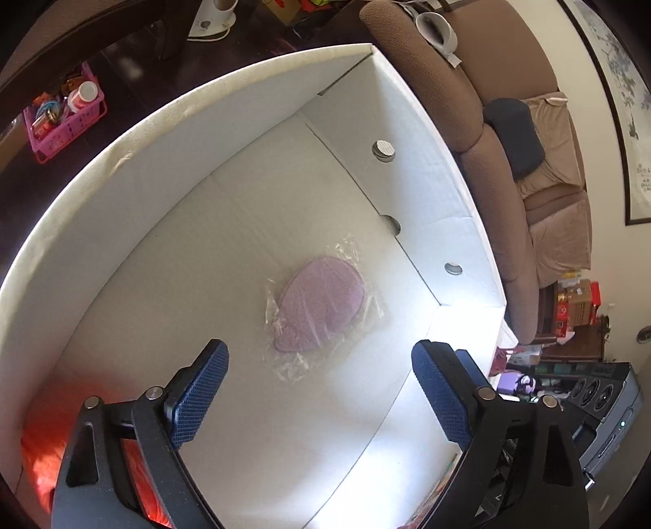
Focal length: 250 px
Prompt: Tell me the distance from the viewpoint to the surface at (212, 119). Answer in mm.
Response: Somewhere near 81 millimetres.

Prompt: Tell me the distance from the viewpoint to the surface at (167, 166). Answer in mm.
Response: Somewhere near 83 millimetres.

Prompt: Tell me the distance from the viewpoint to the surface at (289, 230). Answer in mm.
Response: Somewhere near 192 millimetres.

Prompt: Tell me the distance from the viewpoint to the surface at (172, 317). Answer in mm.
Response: Somewhere near 138 millimetres.

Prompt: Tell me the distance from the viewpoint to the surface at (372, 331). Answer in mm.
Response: Somewhere near 242 millimetres.

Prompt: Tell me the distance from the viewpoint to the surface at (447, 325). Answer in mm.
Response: Somewhere near 287 millimetres.

